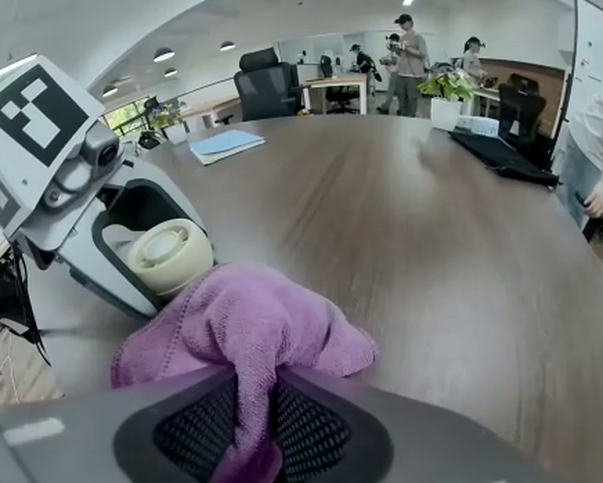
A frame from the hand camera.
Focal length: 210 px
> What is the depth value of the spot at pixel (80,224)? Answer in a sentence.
Measured from the camera, the spot at pixel (80,224) is 93 millimeters away.
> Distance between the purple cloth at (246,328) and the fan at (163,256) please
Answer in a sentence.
Taking depth into account, the purple cloth at (246,328) and the fan at (163,256) are 91 millimeters apart.
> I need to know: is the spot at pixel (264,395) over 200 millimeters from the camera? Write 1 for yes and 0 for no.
0
